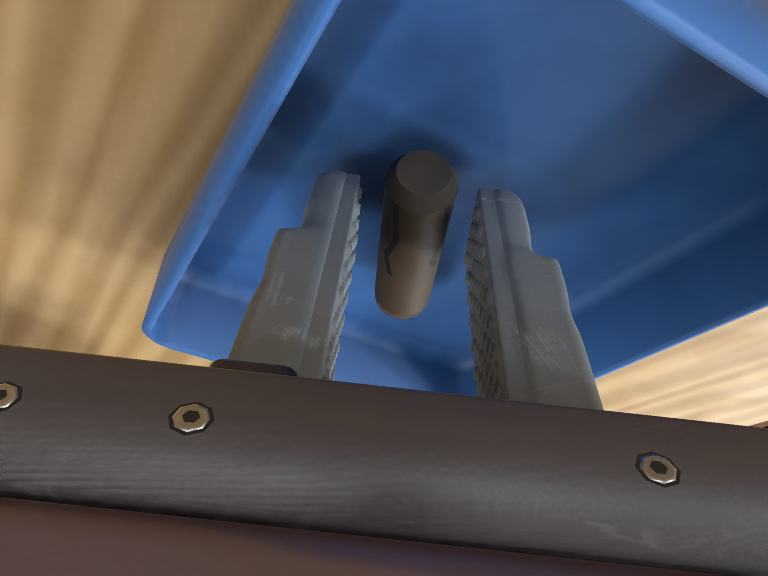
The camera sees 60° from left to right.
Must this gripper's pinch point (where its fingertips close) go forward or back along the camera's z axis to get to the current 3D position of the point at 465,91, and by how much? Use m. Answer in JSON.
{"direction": "back", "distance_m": 0.024}

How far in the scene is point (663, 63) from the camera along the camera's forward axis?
0.128 m

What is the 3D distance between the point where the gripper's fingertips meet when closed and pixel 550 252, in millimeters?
46

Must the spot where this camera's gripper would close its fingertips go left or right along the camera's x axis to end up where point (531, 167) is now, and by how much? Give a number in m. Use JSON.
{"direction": "right", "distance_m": 0.027}

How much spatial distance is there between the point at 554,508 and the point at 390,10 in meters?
0.095

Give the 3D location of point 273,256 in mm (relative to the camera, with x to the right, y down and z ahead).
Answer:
(-20, -6, 123)

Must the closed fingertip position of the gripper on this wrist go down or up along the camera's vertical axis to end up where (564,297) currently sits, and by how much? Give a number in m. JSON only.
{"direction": "down", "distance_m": 0.019}

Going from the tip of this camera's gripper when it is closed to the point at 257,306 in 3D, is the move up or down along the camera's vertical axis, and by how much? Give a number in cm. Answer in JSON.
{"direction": "down", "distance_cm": 2.0}

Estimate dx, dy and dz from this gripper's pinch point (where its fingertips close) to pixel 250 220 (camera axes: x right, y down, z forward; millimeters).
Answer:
(-45, -2, 23)

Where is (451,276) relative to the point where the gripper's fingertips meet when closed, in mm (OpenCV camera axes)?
(13, 14, 38)

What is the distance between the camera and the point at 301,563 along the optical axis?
0.058 meters

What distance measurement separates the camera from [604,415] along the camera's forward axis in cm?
7.8

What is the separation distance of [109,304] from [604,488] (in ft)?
0.713

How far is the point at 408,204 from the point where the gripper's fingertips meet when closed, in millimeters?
19

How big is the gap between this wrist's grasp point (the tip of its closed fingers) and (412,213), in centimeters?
1.8

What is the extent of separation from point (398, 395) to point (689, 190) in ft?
0.372

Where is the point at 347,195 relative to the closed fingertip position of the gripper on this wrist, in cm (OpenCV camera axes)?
(-1.6, -0.3, -1.6)

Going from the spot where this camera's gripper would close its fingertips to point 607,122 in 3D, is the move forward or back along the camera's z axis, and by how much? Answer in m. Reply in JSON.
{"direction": "back", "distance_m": 0.020}

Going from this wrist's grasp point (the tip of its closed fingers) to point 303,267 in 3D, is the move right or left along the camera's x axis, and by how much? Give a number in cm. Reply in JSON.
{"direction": "left", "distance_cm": 2.2}

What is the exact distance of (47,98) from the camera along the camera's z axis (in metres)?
0.158
